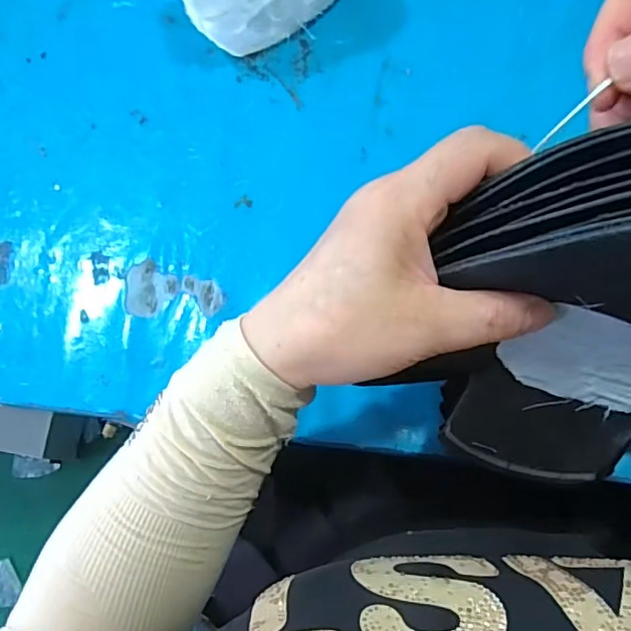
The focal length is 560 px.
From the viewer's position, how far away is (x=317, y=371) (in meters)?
0.222

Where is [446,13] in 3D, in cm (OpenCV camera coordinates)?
(8.7, -19.2, 39.4)

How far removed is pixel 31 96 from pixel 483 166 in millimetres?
330

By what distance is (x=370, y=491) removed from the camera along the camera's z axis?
431mm

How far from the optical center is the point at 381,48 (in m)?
0.394

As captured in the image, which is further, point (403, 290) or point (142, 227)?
point (142, 227)

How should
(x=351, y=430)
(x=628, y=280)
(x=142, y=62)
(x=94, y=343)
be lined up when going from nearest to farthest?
1. (x=628, y=280)
2. (x=351, y=430)
3. (x=94, y=343)
4. (x=142, y=62)

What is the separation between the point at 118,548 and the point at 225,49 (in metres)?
0.319

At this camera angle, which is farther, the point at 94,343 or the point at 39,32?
the point at 39,32

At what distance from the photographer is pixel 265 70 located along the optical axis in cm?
40.1

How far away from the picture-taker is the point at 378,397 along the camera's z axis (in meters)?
0.333

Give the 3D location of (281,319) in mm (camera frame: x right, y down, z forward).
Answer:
(-12, 3, 222)

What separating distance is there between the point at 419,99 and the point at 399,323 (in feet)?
0.716

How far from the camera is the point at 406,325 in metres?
0.213

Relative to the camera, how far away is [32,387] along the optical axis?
36.7 centimetres

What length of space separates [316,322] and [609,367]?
0.456 feet

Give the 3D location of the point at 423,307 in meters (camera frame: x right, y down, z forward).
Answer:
(0.042, -0.002, 0.213)

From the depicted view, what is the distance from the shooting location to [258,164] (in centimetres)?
38.6

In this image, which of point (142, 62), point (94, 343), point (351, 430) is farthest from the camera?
point (142, 62)

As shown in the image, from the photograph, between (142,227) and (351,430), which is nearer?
(351,430)

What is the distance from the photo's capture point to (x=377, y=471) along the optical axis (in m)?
0.446

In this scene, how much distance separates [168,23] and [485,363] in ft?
1.040

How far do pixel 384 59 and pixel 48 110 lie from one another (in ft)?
0.738
